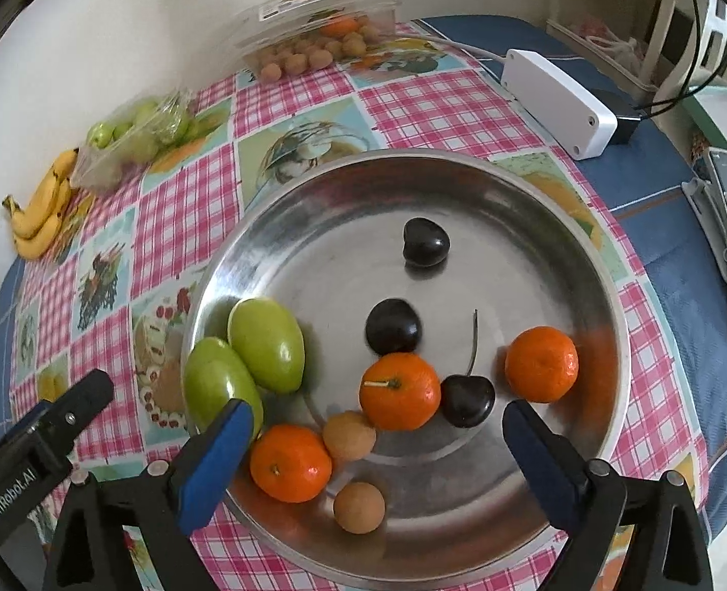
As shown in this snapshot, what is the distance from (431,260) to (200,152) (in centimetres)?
25.2

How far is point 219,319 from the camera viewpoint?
0.166 metres

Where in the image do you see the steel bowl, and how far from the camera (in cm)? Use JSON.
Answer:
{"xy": [571, 230], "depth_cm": 13.4}

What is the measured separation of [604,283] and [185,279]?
26.6cm

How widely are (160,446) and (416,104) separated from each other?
331mm

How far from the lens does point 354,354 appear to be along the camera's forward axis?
0.167 metres

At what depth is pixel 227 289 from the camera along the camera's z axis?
17.0 centimetres

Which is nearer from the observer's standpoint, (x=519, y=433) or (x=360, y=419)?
(x=519, y=433)

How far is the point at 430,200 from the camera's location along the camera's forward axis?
18.0cm

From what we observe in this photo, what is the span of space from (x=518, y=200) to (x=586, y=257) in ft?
0.158

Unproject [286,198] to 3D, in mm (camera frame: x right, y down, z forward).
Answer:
(-45, -57, 174)

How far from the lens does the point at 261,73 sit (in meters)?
0.277

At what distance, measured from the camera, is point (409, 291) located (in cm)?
17.4

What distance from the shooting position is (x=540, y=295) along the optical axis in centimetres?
15.3

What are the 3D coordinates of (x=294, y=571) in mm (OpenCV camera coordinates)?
(-43, 157, 124)

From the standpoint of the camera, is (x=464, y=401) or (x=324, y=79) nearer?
(x=464, y=401)

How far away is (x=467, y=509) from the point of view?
0.124 m
